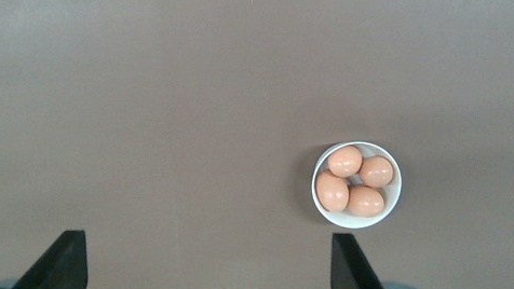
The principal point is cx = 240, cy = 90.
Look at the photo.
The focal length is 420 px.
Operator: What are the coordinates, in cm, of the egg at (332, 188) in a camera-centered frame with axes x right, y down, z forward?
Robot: 12.0, 12.8, 54.6
